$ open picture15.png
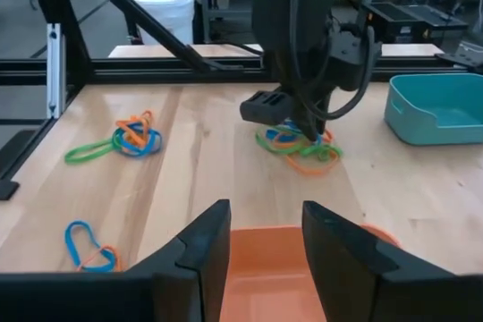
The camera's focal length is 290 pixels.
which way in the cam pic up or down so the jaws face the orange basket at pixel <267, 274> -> In the camera picture, the jaws need to travel toward the orange basket at pixel <267, 274> by going down.
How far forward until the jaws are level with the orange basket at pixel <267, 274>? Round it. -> The along-axis distance from the fingertips to the orange basket at pixel <267, 274> works out to 4 inches.
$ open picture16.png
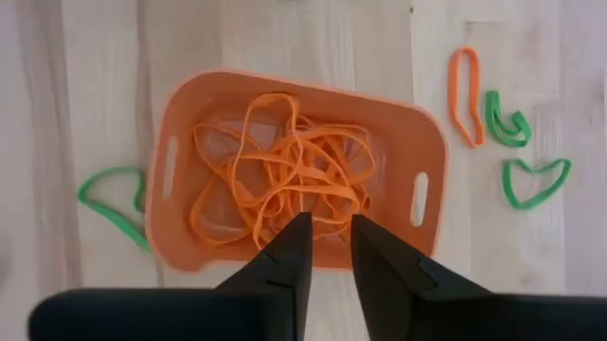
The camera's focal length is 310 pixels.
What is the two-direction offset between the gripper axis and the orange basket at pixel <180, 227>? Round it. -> To aim the arm at the orange basket at pixel <180, 227>, jog it 3 inches left and 1 inch down.
